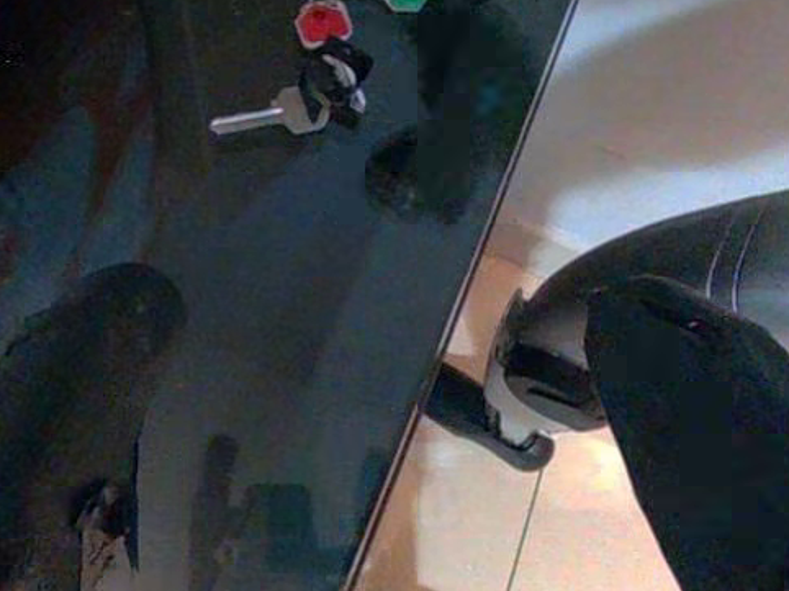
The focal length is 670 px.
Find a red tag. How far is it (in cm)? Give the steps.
Pixel: (321, 20)
Edge pixels: (296, 30), (348, 14)
Apparent size = √((348 − 296)² + (30 − 14)²) = 54 px
Real size ≈ 2.3 cm
Depth = focal length × real size ÷ apparent size = 670 × 2.3 ÷ 54 = 28.5 cm
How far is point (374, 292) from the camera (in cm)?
24.3
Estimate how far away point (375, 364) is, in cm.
23.4
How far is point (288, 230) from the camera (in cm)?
24.4
